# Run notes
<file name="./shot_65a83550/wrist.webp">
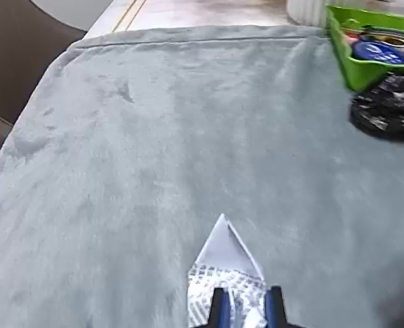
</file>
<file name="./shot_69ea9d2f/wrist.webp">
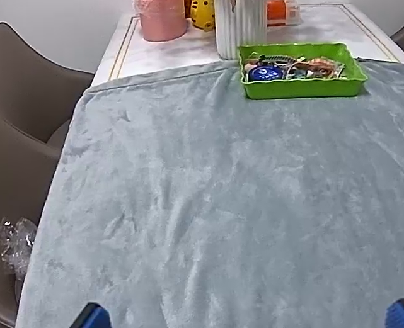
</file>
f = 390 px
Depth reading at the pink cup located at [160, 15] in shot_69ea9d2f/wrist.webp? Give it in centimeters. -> About 96 cm.
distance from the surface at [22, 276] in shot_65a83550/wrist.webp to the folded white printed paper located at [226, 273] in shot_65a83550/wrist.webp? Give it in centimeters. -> About 17 cm.
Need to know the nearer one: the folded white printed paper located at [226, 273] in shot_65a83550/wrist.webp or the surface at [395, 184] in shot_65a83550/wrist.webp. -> The folded white printed paper located at [226, 273] in shot_65a83550/wrist.webp.
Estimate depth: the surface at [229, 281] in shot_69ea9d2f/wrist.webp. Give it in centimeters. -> About 44 cm.
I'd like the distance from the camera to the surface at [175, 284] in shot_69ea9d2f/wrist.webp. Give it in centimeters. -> About 44 cm.
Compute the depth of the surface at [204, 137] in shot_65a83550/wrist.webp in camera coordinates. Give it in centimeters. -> About 33 cm.
